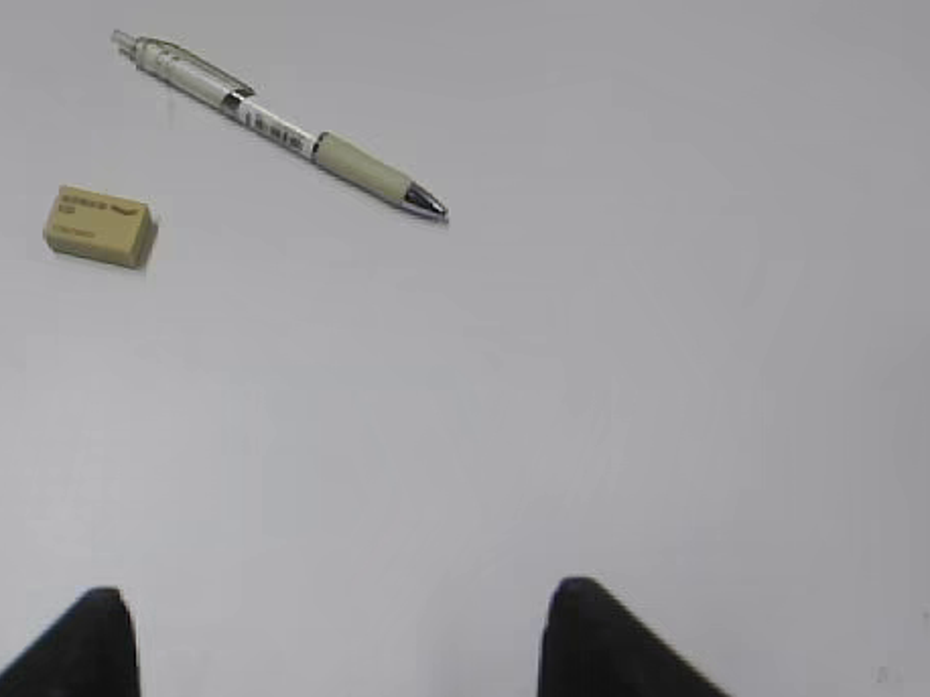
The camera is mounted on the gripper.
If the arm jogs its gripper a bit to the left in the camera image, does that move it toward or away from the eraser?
Toward.
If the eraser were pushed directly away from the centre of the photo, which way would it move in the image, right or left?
Left.
